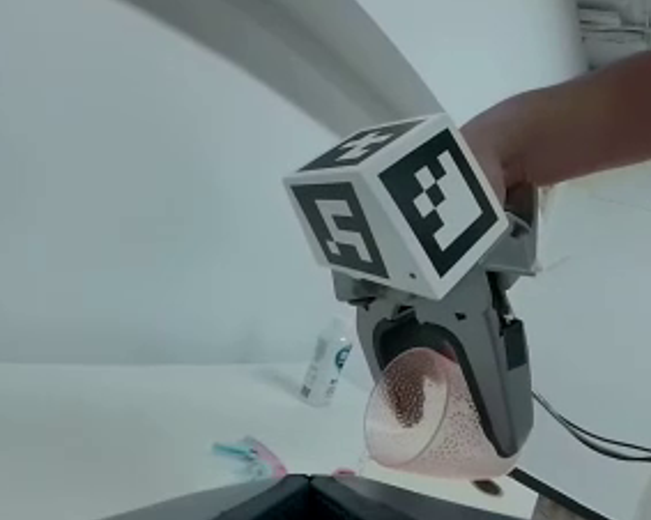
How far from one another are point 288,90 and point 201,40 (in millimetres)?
206

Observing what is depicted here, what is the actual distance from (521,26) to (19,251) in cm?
163.4

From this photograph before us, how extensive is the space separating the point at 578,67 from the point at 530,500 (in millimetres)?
2669

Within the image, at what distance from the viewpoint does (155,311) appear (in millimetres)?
580

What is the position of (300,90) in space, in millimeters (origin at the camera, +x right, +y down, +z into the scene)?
(-51, -359, 709)

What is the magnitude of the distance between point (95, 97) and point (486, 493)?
886mm

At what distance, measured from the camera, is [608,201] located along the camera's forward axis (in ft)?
7.09

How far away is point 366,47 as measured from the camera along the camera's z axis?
2.283 ft

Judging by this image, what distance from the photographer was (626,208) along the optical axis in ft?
6.82

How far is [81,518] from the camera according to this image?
209 millimetres

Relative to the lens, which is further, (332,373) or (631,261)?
(631,261)

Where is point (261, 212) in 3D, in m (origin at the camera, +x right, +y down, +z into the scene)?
(-0.131, -0.098, 0.708)

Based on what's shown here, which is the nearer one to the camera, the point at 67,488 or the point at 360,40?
the point at 67,488

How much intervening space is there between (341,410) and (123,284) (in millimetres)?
466

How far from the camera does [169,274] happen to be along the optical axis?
587mm

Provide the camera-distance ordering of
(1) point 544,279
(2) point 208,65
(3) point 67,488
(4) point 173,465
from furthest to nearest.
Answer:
(1) point 544,279 > (2) point 208,65 > (4) point 173,465 > (3) point 67,488

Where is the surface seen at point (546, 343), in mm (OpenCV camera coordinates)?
(1561, 554, 2178)

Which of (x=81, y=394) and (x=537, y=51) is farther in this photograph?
(x=537, y=51)

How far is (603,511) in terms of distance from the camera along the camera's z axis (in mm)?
1642

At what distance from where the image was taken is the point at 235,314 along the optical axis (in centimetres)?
71.2

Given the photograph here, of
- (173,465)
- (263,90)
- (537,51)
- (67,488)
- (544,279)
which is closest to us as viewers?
(67,488)

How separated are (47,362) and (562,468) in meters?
2.85

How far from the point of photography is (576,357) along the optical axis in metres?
2.05
